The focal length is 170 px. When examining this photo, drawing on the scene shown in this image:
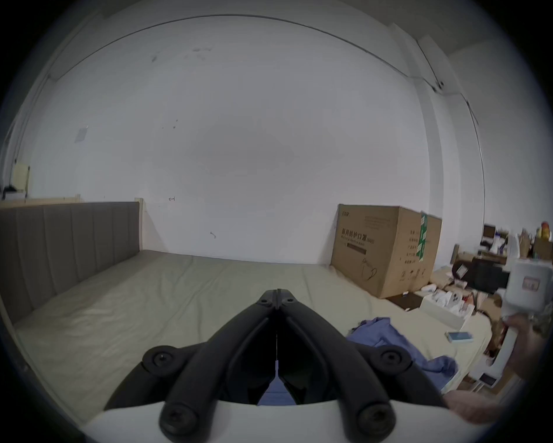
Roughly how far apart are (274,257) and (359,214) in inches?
26.79

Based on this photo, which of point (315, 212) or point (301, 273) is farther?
point (315, 212)

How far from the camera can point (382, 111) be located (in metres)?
1.289

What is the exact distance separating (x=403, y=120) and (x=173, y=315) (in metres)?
2.570

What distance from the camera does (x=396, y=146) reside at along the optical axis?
1.354 metres

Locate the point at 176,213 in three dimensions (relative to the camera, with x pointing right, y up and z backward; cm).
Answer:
(-72.0, 5.6, -105.6)

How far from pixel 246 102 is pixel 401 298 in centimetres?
167.7

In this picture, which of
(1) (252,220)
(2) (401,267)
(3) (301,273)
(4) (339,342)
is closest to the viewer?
(4) (339,342)

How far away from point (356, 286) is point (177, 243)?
124.1 cm

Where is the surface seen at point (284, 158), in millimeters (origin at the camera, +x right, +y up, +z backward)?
(58, 464, -1165)

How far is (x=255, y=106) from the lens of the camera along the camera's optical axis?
108.2 centimetres

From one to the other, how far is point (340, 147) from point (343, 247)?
2.676 ft

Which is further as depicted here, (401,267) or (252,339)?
(401,267)

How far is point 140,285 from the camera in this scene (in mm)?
554

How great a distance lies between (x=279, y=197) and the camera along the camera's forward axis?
1.188 meters

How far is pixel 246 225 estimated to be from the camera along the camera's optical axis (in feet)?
3.814

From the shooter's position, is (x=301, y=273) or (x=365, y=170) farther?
(x=365, y=170)

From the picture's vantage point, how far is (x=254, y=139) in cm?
111.1

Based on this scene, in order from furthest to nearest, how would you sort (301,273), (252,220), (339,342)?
1. (252,220)
2. (301,273)
3. (339,342)

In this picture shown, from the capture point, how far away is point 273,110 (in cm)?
111.0

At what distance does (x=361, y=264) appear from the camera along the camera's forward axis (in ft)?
3.023

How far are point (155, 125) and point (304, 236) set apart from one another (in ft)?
4.900

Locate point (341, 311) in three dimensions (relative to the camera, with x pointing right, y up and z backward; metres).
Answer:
(0.278, -0.382, -0.611)
